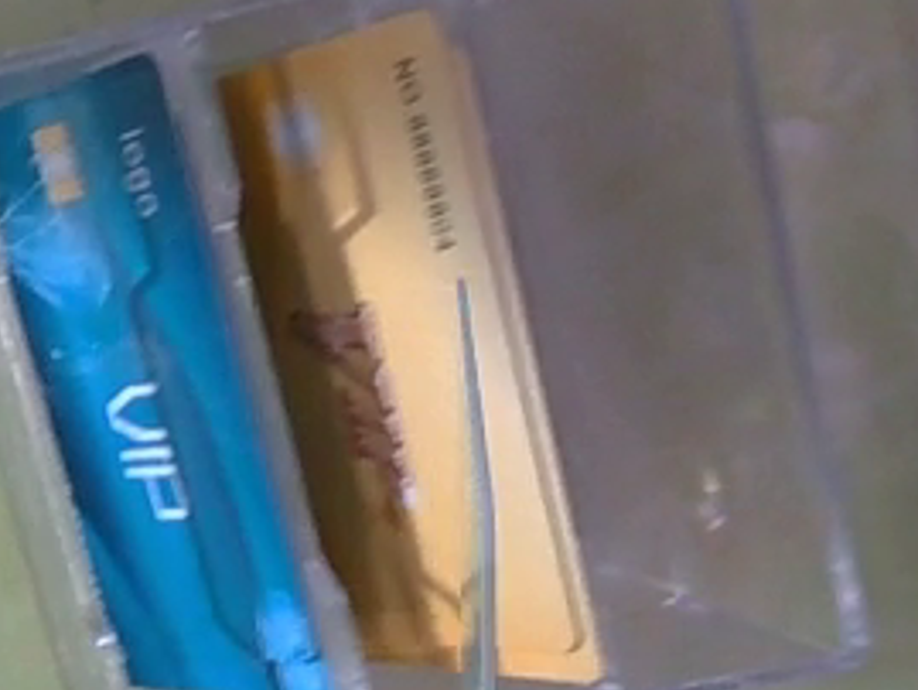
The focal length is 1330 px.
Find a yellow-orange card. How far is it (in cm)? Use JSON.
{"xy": [370, 216], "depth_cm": 17.9}
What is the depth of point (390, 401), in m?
0.185
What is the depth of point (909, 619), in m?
0.245
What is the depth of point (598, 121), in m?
0.226
